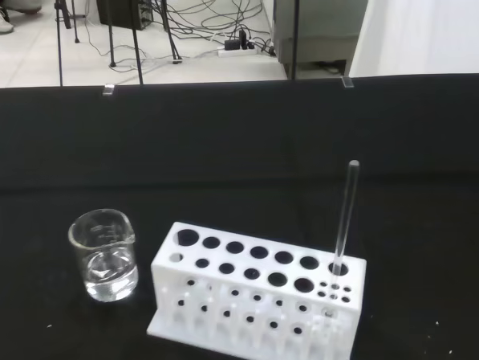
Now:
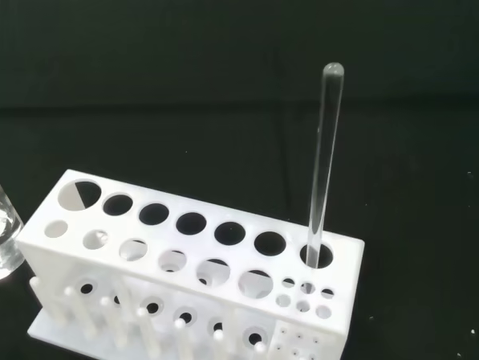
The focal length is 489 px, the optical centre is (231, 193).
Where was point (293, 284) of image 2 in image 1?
[326, 285]
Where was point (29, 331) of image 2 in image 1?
[147, 330]
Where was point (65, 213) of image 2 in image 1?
[179, 248]
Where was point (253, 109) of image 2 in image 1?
[278, 184]
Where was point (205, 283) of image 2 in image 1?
[272, 286]
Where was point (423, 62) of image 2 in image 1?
[394, 151]
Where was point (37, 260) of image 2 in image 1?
[164, 277]
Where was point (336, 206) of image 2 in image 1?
hidden
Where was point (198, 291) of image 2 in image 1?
[270, 289]
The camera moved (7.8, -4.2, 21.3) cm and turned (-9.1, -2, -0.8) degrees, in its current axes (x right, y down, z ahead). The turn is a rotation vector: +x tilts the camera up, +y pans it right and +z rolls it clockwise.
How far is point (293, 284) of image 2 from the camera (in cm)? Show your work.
Same point in image 1: (326, 285)
Lens distortion: small
Corrected for the turn = (326, 285) rotated by (9.1, 2, 0.8) degrees = (341, 208)
Disparity in y = 208 - 284 = -76 px
Pixels from centre = 208 - 193 = 15 px
Depth = (focal length × move down - pixels from centre × move ahead) / disparity = (489 × (-4.2) - 15 × 21.3) / (-76) = (-2053.8 - 319.5) / (-76) = -2373.3 / (-76) = 31.2 cm
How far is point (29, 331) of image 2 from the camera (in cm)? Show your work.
Same point in image 1: (147, 330)
Lens distortion: small
Corrected for the turn = (147, 330) rotated by (9.1, 2, 0.8) degrees = (165, 248)
Disparity in x = 165 - 29 = 136 px
Pixels from centre = 165 - 231 = -66 px
Depth = (focal length × move right - pixels from centre × move ahead) / disparity = (489 × 7.8 - (-66) × 21.3) / 136 = (3814.2 - (-1405.8)) / 136 = 5220 / 136 = 38.4 cm
